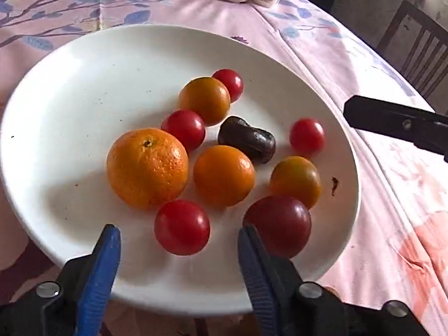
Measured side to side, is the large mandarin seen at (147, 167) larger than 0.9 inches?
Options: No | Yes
Yes
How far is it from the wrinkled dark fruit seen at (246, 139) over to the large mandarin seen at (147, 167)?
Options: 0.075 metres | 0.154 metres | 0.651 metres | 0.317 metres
0.075 metres
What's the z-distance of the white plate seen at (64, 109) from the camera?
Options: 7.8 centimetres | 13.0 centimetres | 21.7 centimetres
21.7 centimetres
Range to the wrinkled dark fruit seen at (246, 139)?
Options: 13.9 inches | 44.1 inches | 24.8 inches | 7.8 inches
7.8 inches
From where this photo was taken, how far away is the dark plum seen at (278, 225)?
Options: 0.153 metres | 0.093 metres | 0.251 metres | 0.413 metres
0.153 metres
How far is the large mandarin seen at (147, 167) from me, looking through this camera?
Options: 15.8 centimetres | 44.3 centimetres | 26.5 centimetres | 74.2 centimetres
15.8 centimetres
